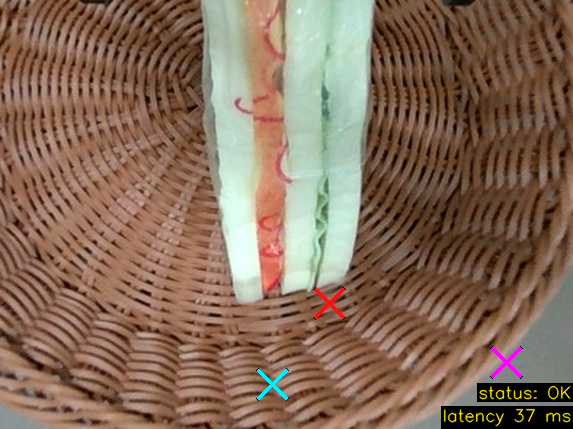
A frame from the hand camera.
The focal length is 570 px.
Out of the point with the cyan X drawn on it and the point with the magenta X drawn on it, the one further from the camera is the point with the magenta X drawn on it.
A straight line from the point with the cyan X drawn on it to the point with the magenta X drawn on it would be 0.11 metres long.
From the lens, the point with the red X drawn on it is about 0.25 metres away.
